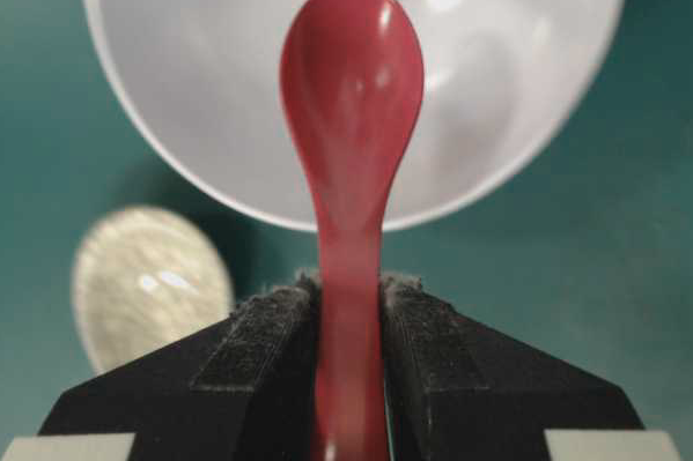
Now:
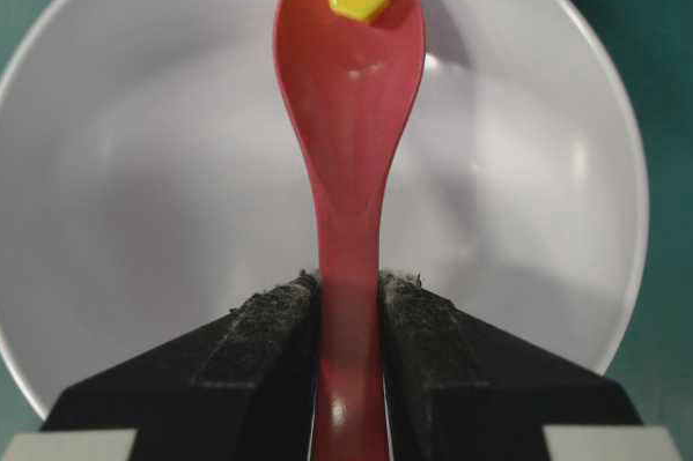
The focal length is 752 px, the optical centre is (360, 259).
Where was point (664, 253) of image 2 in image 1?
out of view
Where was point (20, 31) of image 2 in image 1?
out of view
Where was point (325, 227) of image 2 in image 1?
moved
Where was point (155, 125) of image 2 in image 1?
out of view
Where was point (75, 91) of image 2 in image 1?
out of view
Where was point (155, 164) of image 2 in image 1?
out of view
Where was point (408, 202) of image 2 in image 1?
out of view
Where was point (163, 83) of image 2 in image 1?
out of view
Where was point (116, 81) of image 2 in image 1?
out of view
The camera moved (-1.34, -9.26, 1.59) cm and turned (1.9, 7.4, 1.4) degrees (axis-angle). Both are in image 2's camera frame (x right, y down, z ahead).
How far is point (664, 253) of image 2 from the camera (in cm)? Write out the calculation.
In image 1: out of view, so can't triangulate
Depth ≈ 24.5 cm
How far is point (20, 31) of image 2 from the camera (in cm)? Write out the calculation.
In image 1: out of view, so can't triangulate
Depth ≈ 23.7 cm
